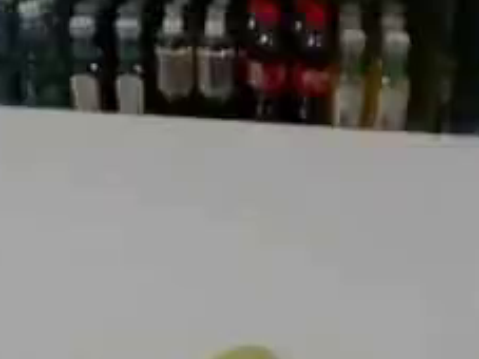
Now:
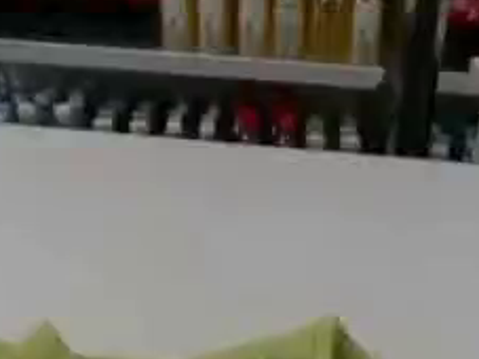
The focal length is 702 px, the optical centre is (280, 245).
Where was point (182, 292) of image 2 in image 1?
out of view
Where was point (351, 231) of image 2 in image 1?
out of view
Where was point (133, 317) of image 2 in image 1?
out of view
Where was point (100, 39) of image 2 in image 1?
out of view
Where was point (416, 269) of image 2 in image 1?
out of view
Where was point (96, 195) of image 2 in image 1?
[22, 273]
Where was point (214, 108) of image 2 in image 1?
out of view
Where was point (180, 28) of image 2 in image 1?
out of view
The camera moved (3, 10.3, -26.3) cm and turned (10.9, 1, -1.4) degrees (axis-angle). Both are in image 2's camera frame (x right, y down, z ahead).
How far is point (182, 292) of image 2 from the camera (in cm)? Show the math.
In image 1: out of view, so can't triangulate
Estimated depth ~ 42.2 cm
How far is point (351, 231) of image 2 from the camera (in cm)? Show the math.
In image 1: out of view, so can't triangulate
Estimated depth ~ 51.6 cm
